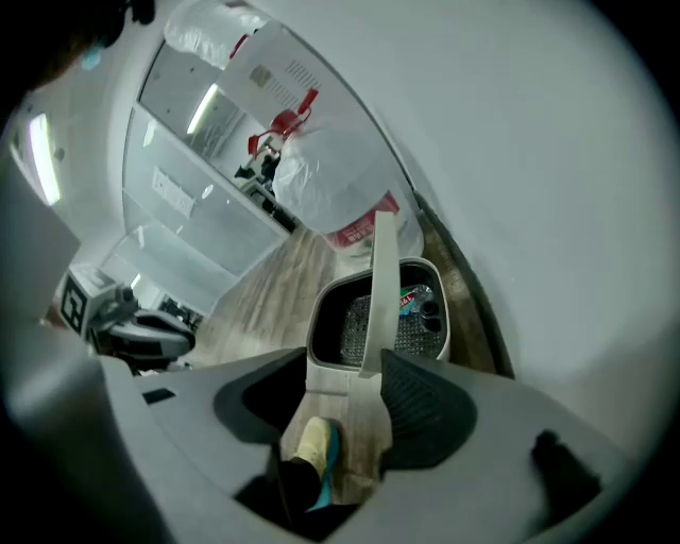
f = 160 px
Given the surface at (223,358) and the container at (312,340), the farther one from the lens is the surface at (223,358).
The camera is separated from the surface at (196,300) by 203 cm.
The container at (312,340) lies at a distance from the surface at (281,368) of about 25 cm.
